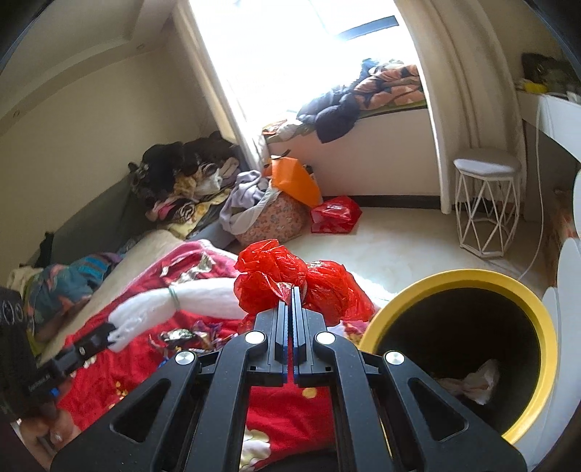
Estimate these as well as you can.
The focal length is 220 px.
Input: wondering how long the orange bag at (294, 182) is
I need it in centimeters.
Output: 42.4 cm.
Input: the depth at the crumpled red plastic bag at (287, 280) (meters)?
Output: 0.136 m.
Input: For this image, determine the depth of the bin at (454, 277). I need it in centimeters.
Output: 25.3 cm.
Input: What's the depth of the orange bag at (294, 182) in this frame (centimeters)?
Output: 151.0 cm.
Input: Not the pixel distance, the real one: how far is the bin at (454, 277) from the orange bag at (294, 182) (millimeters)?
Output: 1348 mm.
